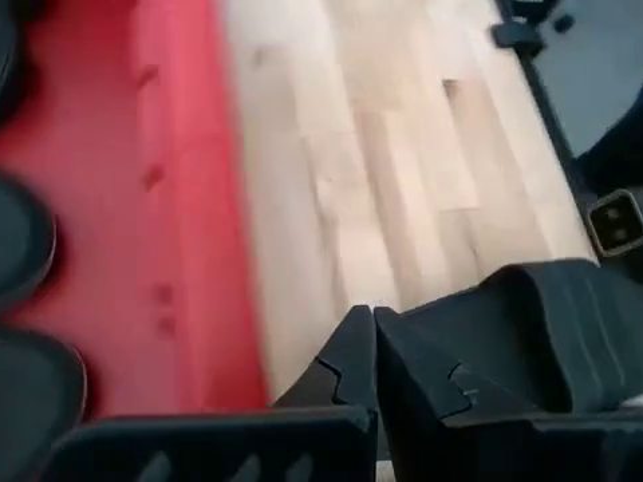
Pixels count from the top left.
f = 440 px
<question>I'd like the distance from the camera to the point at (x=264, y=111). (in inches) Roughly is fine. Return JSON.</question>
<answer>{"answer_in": 14}</answer>
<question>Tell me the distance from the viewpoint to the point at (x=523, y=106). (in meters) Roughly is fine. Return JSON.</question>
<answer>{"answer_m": 0.40}</answer>
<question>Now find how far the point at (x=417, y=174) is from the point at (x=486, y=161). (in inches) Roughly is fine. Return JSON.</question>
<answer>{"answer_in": 3}</answer>
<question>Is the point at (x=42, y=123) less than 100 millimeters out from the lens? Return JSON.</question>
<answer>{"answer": false}</answer>
